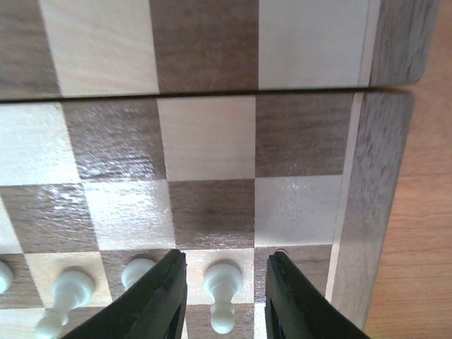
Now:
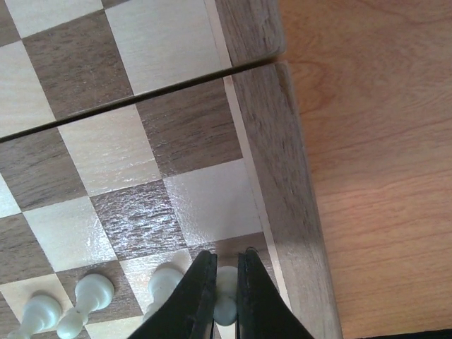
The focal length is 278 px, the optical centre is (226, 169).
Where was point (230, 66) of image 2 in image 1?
[367, 84]
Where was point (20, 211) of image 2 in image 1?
[80, 181]
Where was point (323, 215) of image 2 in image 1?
hidden
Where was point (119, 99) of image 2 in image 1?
[240, 88]
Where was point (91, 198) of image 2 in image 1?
[169, 182]
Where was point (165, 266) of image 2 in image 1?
[224, 262]
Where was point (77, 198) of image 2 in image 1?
[152, 179]
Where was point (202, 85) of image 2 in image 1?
[331, 96]
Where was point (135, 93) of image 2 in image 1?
[259, 86]
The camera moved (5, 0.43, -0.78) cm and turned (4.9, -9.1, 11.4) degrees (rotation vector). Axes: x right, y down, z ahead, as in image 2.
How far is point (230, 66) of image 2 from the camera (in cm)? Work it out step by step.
In image 1: (367, 84)
Lens distortion: small
Corrected for the turn = (367, 84) rotated by (-4.9, 9.1, -11.4) degrees = (403, 70)
Disparity in x = 403 - 230 = 173 px
Pixels from centre = 403 - 226 = 177 px
Depth = (focal length * move right - pixels from centre * move ahead) / disparity = (278 * 5 - 177 * (-0.78)) / 173 = (1390 - (-138.06)) / 173 = 1528.06 / 173 = 8.8 cm
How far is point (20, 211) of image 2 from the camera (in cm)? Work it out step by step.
In image 1: (80, 181)
Lens distortion: small
Corrected for the turn = (80, 181) rotated by (-4.9, 9.1, -11.4) degrees = (138, 226)
Disparity in x = 138 - 20 = 118 px
Pixels from centre = 138 - 226 = -88 px
Depth = (focal length * move right - pixels from centre * move ahead) / disparity = (278 * 5 - (-88) * (-0.78)) / 118 = (1390 - 68.64) / 118 = 1321.36 / 118 = 11.2 cm
